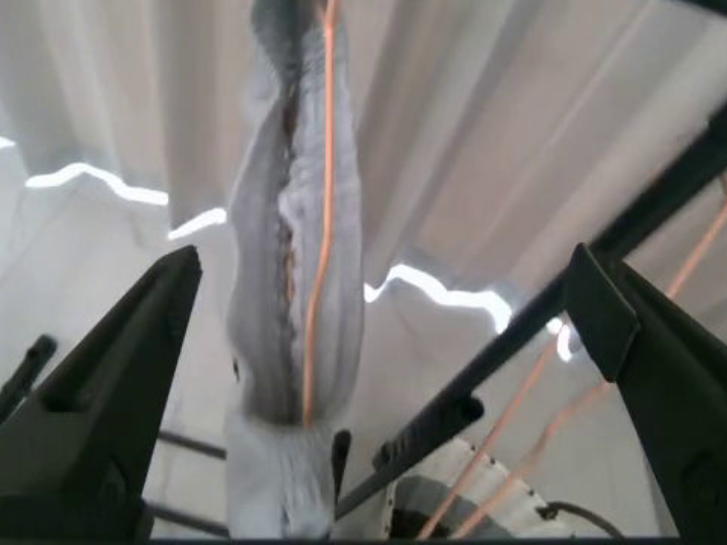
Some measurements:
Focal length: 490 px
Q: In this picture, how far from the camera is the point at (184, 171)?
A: 4.0 ft
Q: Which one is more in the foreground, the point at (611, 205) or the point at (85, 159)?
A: The point at (611, 205)
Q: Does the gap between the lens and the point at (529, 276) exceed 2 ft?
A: Yes
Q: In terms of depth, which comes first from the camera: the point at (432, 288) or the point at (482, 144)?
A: The point at (482, 144)
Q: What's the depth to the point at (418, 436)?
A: 1.7 ft
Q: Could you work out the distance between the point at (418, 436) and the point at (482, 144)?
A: 2.3 ft
